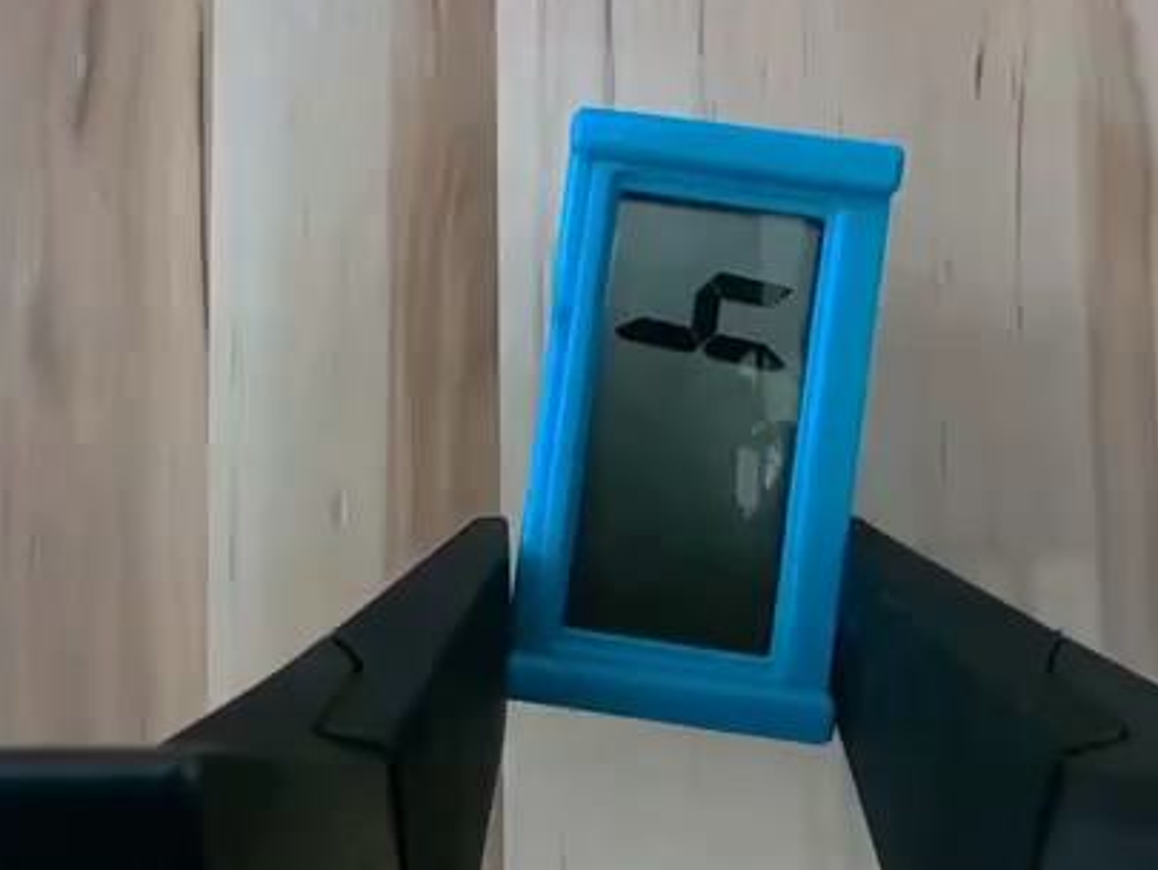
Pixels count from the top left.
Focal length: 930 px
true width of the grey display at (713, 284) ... 2.1 cm
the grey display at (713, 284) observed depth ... 9.6 cm
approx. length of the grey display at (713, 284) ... 4.5 cm
